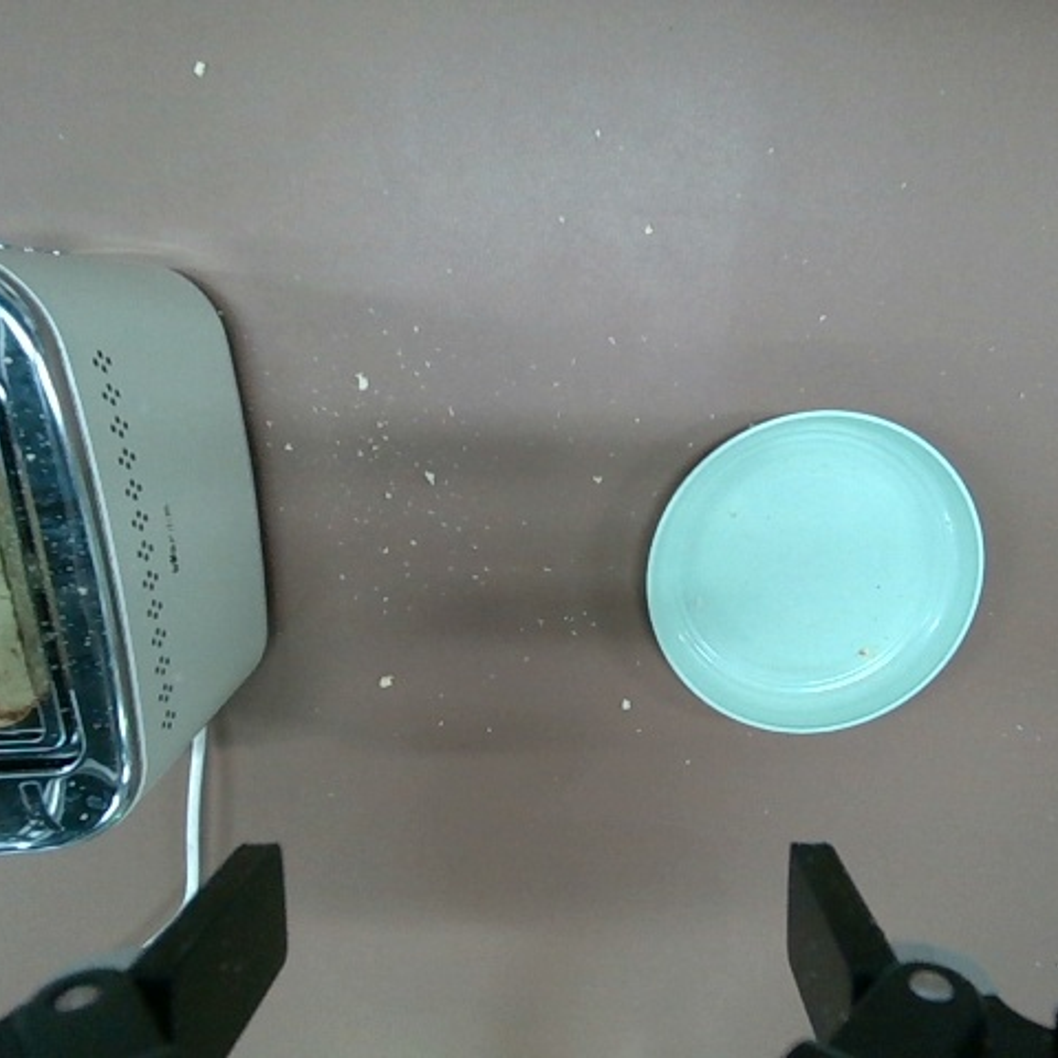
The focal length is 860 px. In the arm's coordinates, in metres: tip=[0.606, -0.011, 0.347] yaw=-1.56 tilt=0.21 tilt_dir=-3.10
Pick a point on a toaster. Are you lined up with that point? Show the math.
Toaster: at (84, 364)
Spot straight below the gripper: (570, 469)
Gap right in the picture ≈ -0.181 m
Gap up in the picture ≈ 0.080 m
Picture right, in the arm's axes = (cos(yaw), sin(yaw)) = (cos(-1.56), sin(-1.56)) = (0.011, -1.000)
Picture up, in the arm's axes = (-sin(yaw), cos(yaw)) = (1.000, 0.011)
Move = gap right * picture right + gap up * picture up = -0.181 * (0.011, -1.000) + 0.080 * (1.000, 0.011) = (0.078, 0.182) m
Goal = tip + move = (0.606, -0.011) + (0.078, 0.182) = (0.684, 0.171) m
Distance to move = sqrt(0.078^2 + 0.182^2) = 0.198 m
Lined up (within 0.02 m)? 0.198 >= 0.02, so no
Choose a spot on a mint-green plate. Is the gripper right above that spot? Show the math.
Mint-green plate: at (814, 578)
Spot straight below the gripper: (570, 469)
Gap right in the picture ≈ 0.145 m
Gap up in the picture ≈ -0.071 m
Picture right, in the arm's axes = (cos(yaw), sin(yaw)) = (cos(-1.56), sin(-1.56)) = (0.011, -1.000)
Picture up, in the arm's axes = (-sin(yaw), cos(yaw)) = (1.000, 0.011)
Move = gap right * picture right + gap up * picture up = 0.145 * (0.011, -1.000) + (-0.071) * (1.000, 0.011) = (-0.069, -0.146) m
Goal = tip + move = (0.606, -0.011) + (-0.069, -0.146) = (0.537, -0.157) m
Distance to move = sqrt((-0.069)^2 + (-0.146)^2) = 0.161 m
Lined up (within 0.02 m)? 0.161 >= 0.02, so no
